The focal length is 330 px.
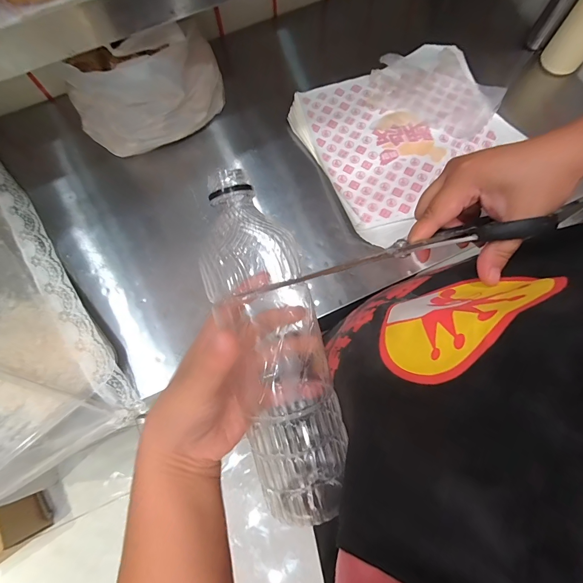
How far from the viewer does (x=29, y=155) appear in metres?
0.675

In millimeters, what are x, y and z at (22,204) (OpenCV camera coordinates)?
(-447, -144, 552)

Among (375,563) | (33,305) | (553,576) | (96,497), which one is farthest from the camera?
(96,497)

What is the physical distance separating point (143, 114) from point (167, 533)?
1.769ft

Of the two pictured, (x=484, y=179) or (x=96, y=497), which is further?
(x=96, y=497)

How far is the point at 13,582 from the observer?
4.538 ft

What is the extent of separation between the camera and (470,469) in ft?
0.455

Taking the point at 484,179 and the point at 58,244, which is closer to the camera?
the point at 484,179

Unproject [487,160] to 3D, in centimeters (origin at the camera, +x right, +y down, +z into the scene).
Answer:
(13.9, -9.3, 23.5)

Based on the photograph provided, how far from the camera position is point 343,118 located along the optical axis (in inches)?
23.39

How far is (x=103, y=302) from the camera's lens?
0.517 m

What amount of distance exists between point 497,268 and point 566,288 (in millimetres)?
75

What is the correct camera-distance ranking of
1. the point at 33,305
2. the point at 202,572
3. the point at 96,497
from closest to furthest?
the point at 202,572, the point at 33,305, the point at 96,497

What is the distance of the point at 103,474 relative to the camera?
118.4 centimetres

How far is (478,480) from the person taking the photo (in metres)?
0.134

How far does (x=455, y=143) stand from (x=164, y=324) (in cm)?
57.1

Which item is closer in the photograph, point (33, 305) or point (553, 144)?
point (553, 144)

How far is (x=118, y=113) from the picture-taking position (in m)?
0.504

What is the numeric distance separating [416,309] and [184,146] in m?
0.528

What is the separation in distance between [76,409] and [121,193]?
35.3cm

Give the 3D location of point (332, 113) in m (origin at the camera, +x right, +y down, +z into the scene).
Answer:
(0.075, -0.320, 0.596)

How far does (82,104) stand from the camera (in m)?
0.507

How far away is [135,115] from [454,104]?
541mm
